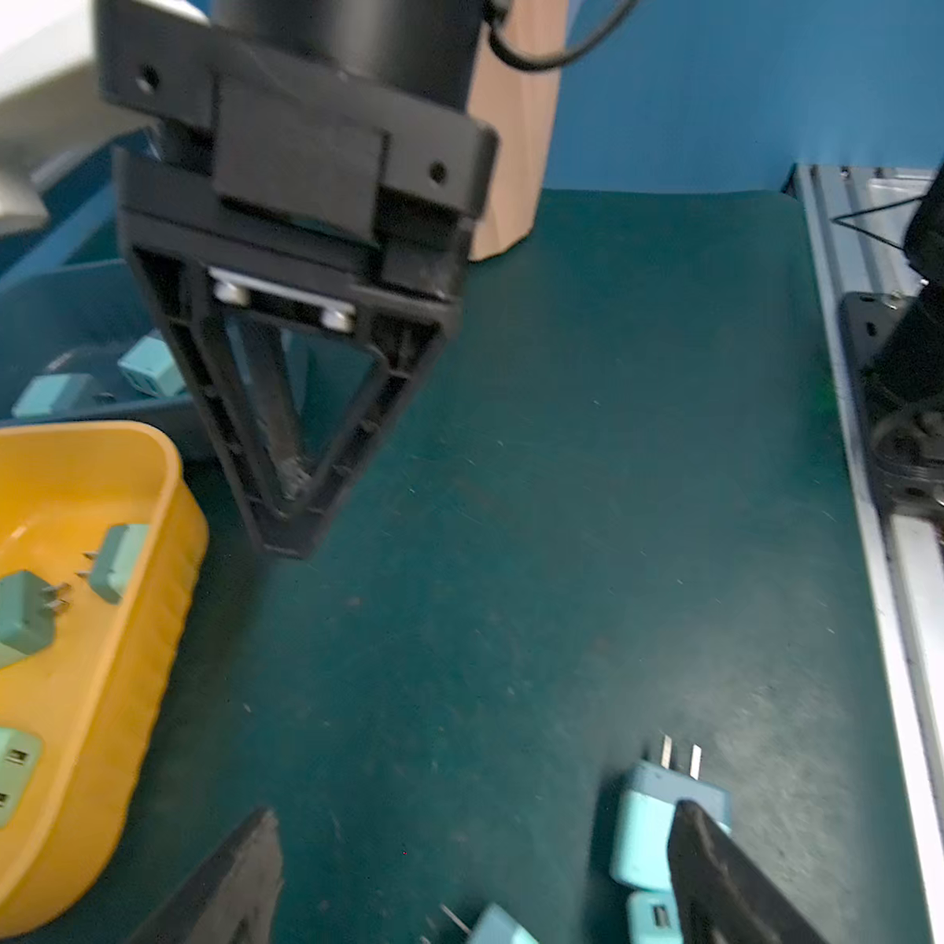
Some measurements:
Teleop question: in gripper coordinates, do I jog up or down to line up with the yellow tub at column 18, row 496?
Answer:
Down.
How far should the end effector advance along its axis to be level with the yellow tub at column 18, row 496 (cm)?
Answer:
23.1 centimetres.
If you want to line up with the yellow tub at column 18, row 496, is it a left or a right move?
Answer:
Left.
